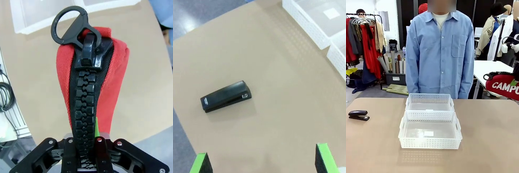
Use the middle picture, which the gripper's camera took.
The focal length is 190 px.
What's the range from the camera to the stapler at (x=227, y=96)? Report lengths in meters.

0.430 m

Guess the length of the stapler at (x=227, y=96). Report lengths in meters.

0.115 m

